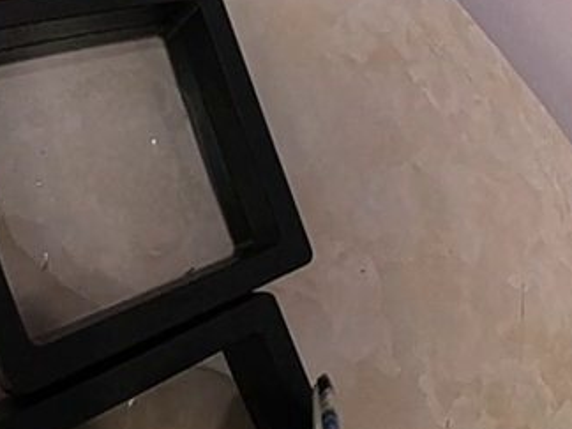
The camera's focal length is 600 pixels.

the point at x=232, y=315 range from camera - 11.6 centimetres.
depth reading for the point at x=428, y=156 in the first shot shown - 19.0 centimetres.
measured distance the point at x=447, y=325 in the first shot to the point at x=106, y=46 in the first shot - 12.7 centimetres.
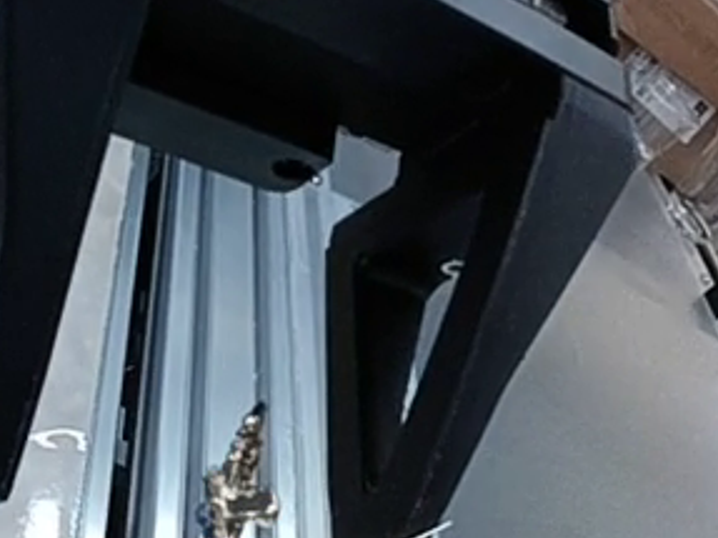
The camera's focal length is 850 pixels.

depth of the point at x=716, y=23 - 77.9 centimetres.
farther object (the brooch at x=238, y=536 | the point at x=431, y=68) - The point at x=431, y=68.
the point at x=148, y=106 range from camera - 14.0 centimetres.
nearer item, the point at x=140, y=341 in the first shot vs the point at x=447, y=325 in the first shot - The point at x=140, y=341 in the first shot.
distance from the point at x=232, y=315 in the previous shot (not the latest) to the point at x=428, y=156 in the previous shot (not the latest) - 10.0 centimetres.
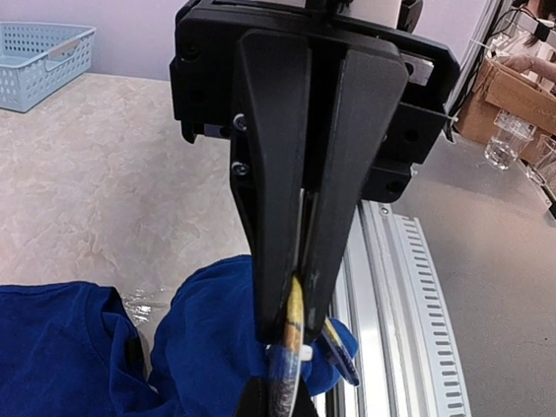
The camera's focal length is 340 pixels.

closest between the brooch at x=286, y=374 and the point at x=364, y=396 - The brooch at x=286, y=374.
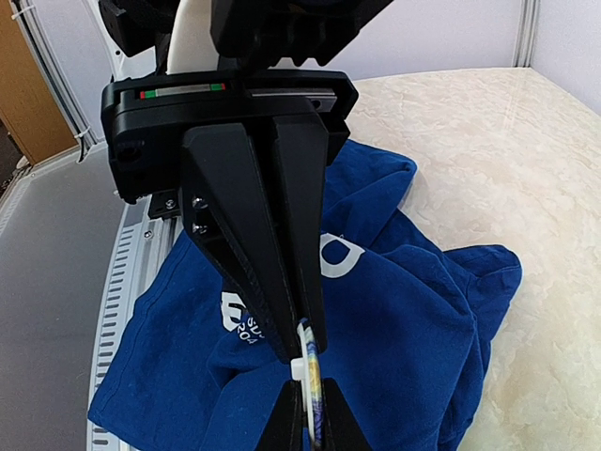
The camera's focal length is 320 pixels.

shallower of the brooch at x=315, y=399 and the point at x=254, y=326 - The brooch at x=315, y=399.
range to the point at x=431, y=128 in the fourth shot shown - 42.0 centimetres.
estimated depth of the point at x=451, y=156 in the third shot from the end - 15.1 centimetres.
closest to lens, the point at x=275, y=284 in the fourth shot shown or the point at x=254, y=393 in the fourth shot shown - The point at x=275, y=284 in the fourth shot shown.
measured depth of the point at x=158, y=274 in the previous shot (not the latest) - 28.9 centimetres.
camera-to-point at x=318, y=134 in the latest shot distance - 10.1 centimetres.
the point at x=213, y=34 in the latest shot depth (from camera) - 6.5 centimetres.
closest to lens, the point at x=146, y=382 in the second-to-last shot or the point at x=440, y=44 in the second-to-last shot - The point at x=440, y=44 in the second-to-last shot.
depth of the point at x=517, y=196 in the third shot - 55.2 centimetres.
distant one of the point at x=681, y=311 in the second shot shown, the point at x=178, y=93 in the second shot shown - The point at x=681, y=311 in the second shot shown.
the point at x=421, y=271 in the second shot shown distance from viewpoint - 16.0 centimetres.
